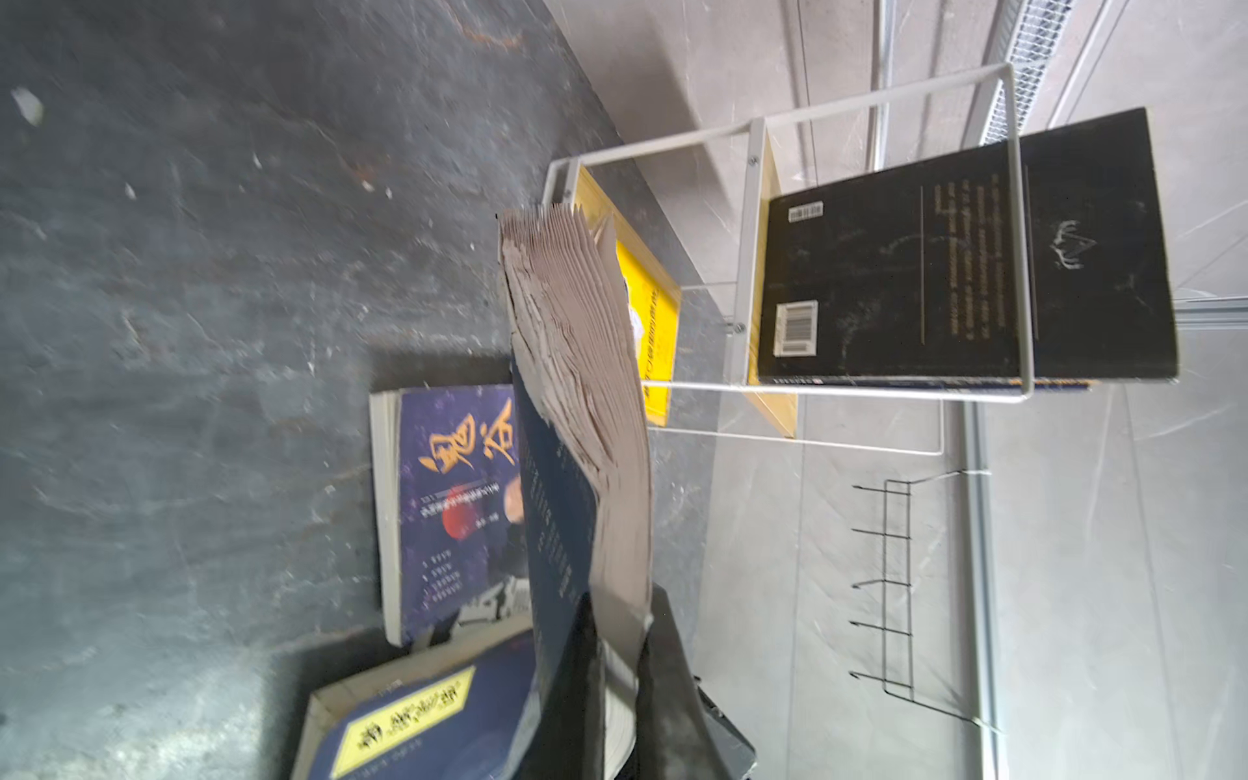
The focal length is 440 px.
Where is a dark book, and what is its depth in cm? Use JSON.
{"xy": [444, 431], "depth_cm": 29.5}
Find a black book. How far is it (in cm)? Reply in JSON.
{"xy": [890, 247], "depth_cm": 29.7}
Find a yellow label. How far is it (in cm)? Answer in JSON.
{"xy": [392, 724], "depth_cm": 26.8}
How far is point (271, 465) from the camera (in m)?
0.23
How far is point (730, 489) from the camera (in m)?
1.00
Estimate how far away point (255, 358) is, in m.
0.23
